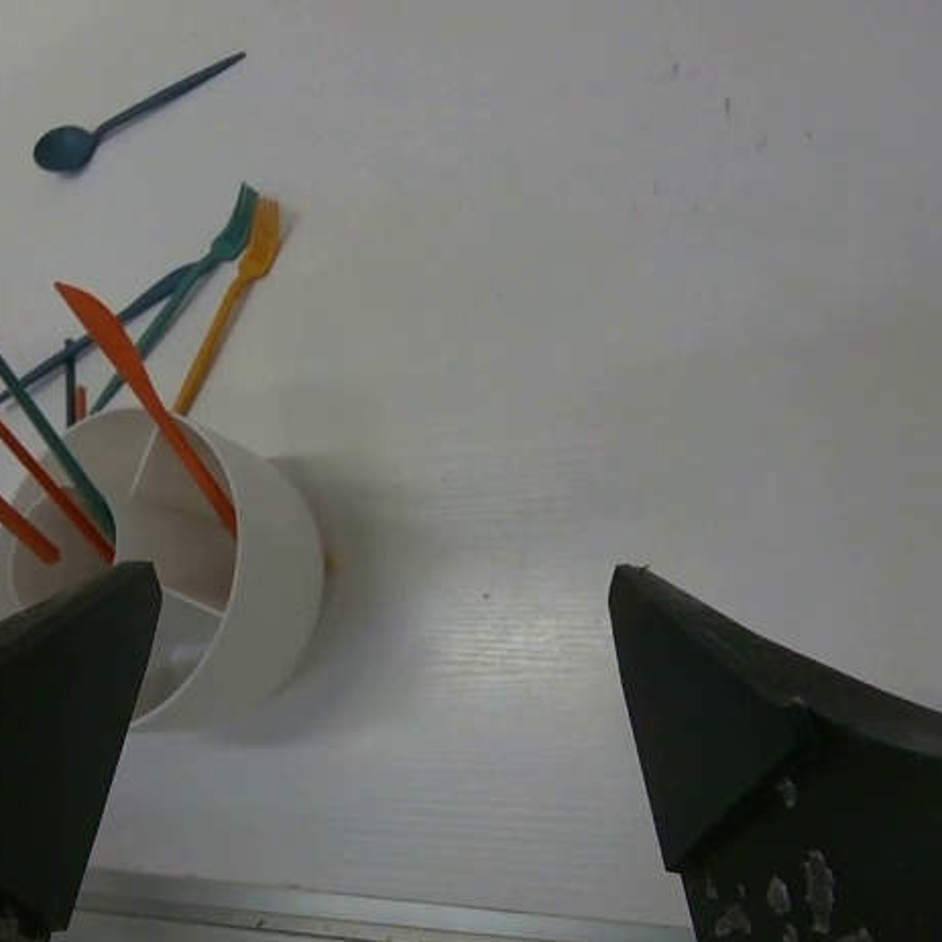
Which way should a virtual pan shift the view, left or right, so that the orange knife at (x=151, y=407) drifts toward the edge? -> Right.
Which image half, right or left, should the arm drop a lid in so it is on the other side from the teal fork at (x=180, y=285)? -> Right.
